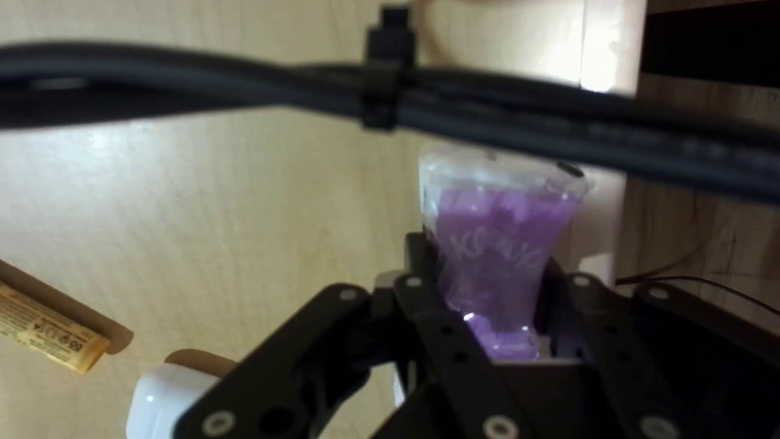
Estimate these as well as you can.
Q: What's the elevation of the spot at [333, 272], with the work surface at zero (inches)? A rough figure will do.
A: It's 0 inches up.
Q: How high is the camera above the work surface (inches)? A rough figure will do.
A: It's 6 inches up.
